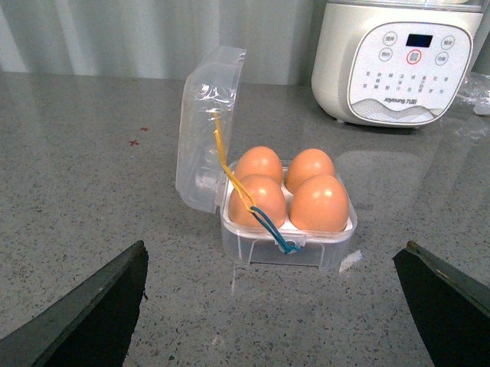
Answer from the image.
If you want to line up with the box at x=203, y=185, is it a left or a right move? Answer in JSON.

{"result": "left"}

If you want to line up with the white egg cooker at x=392, y=61, is it a left or a right move? Answer in JSON.

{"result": "right"}

What distance along the pointing axis separates the jaws from the white egg cooker at x=392, y=61 in metres? Answer in JSON.

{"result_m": 0.355}

In the direction the gripper is pointing, how far off is the box in metres? Answer in JSON.

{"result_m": 0.096}

In the tool frame, where vertically is the white egg cooker at x=392, y=61 compared with the gripper's line of pointing in metres? Answer in JSON. Positive means down.

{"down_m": -0.014}

